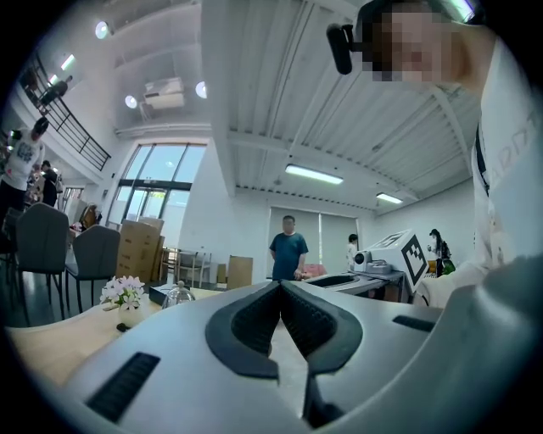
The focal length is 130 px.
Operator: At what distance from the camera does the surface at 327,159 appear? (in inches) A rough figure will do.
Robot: roughly 87in
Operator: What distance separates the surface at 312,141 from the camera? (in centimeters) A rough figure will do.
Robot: roughly 200cm
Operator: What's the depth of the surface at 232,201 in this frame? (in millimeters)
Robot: roughly 3494mm
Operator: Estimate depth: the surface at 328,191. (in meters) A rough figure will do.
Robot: roughly 3.65m
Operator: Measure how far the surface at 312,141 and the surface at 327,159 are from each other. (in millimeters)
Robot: roughly 460mm
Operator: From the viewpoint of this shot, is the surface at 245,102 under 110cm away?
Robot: no
